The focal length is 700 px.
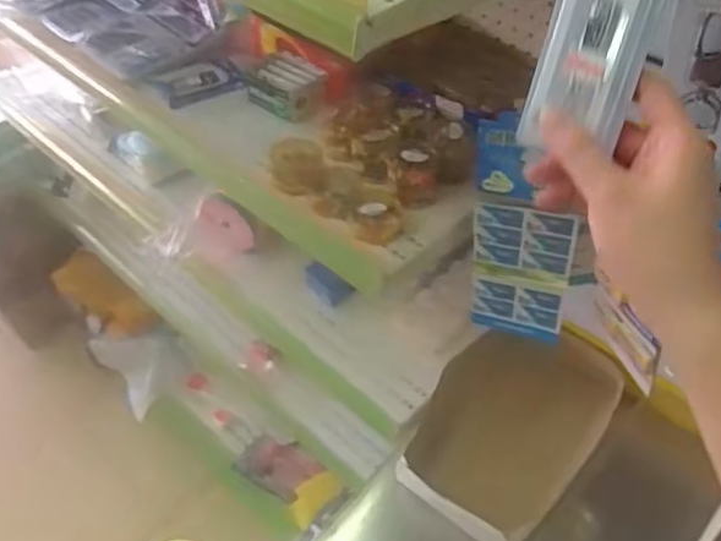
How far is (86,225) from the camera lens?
1.65 m

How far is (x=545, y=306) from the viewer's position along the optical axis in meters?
0.75

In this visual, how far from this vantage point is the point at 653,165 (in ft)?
1.08

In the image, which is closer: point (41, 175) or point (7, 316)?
point (41, 175)

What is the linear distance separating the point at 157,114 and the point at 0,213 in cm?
112.9

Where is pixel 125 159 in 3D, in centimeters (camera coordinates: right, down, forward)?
(-42.3, -20.6, 131.6)

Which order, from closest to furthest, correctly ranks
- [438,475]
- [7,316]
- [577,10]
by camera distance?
[577,10]
[438,475]
[7,316]

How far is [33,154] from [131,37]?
90.2cm

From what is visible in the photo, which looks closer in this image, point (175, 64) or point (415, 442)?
point (415, 442)

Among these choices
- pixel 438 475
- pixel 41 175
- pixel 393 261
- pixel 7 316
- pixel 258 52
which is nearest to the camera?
pixel 393 261

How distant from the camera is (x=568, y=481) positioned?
0.81m

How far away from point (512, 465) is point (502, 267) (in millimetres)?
264

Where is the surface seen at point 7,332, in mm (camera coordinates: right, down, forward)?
(-954, 160, 2064)

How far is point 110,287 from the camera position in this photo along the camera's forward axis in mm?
1743

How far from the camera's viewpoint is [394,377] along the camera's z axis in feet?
3.19

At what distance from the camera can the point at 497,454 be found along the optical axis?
85.2 centimetres

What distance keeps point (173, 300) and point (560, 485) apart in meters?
0.94

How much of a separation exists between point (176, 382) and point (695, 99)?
4.910 feet

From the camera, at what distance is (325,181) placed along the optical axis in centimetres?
79.2

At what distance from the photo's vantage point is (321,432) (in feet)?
4.15

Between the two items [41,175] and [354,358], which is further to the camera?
[41,175]

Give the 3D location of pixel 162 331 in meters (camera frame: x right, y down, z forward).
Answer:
(-0.454, 0.135, 1.716)

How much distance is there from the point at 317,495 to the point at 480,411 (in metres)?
0.69
